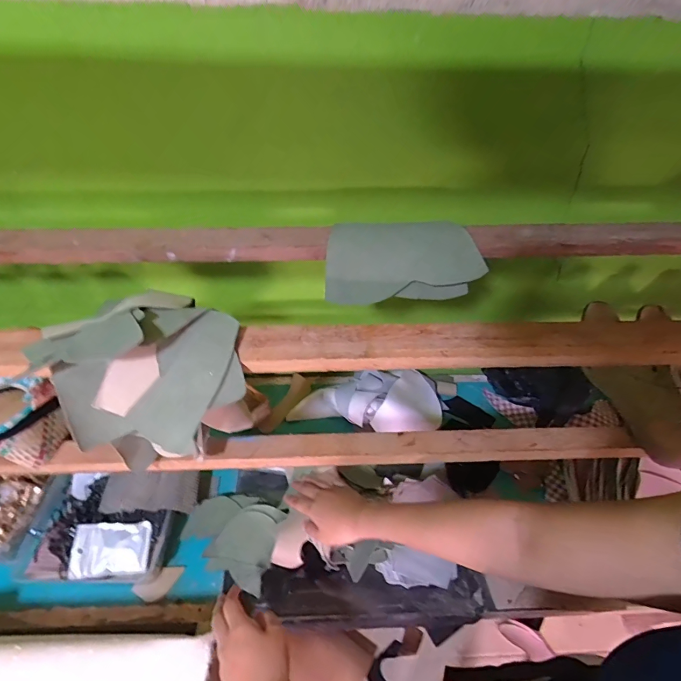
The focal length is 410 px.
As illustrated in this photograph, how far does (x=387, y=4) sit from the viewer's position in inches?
7.42

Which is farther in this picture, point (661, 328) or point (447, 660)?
point (447, 660)

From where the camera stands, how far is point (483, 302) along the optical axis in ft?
2.67

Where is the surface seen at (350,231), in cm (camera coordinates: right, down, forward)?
(1.2, -12.3, 46.2)

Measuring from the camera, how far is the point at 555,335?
383 mm

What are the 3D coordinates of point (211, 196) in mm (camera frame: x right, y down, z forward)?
(-191, -214, 607)

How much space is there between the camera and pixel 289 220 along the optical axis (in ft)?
2.06

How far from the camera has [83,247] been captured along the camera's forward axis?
45.6cm

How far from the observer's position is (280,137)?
571 millimetres

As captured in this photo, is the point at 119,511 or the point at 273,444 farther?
the point at 119,511

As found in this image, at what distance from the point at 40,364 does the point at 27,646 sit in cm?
36.4

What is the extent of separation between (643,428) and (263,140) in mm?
620

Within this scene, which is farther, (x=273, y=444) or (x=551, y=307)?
(x=551, y=307)

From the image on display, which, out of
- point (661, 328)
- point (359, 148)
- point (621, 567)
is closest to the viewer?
point (621, 567)

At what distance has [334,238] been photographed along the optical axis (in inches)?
17.91

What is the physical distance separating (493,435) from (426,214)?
341mm

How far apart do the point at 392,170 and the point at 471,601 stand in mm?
666

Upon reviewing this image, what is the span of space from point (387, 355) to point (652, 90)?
526 mm

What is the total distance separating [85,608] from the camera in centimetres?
60.3

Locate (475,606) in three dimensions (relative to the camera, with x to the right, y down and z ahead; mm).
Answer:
(203, 398, 612)

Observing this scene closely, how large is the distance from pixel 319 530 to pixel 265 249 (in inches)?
14.31

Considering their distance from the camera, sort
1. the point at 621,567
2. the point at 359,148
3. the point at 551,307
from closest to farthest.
the point at 621,567 → the point at 359,148 → the point at 551,307

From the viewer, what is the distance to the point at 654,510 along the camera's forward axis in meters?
0.28
